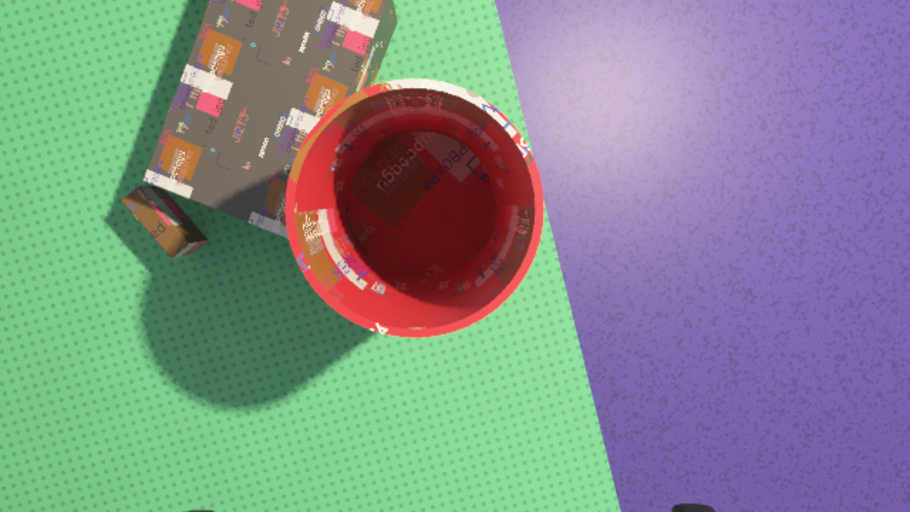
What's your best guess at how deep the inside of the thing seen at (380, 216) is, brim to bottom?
22.0cm
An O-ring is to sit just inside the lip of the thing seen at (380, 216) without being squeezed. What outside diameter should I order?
12.9cm
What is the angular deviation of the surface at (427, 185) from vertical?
90 deg
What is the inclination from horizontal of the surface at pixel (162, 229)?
1 deg
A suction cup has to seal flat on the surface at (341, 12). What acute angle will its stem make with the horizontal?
90 deg
